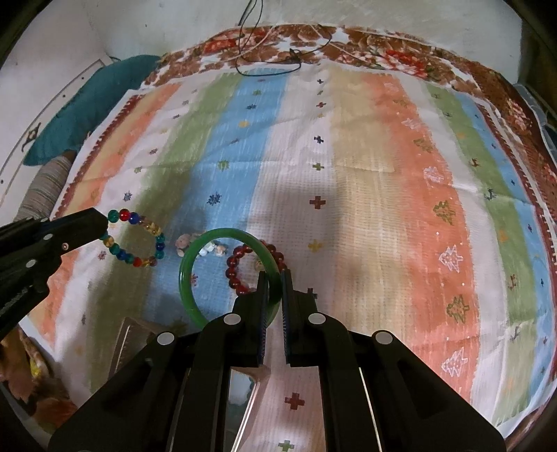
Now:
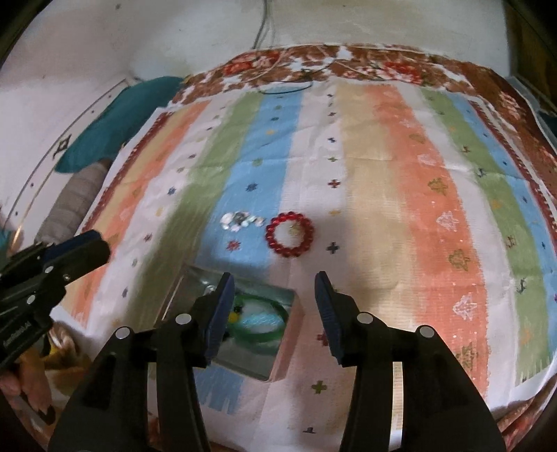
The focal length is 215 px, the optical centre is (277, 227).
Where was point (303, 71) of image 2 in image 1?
[291, 52]
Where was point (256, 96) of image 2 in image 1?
[234, 78]
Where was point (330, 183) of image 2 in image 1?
[312, 202]
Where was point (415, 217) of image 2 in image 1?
[415, 255]
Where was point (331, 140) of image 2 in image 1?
[318, 139]
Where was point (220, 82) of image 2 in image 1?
[197, 61]
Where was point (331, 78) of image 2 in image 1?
[323, 61]
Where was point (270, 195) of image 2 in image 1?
[235, 213]
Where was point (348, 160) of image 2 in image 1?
[338, 169]
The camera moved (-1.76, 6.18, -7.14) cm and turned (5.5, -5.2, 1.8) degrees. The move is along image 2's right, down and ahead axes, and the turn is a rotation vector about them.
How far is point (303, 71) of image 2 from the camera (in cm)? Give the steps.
Same point in image 1: (291, 52)
Lens distortion: too large to triangulate
Estimated depth ≈ 62.9 cm
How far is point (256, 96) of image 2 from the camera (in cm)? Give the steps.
Same point in image 1: (234, 78)
Lens distortion: too large to triangulate
Estimated depth ≈ 58.6 cm
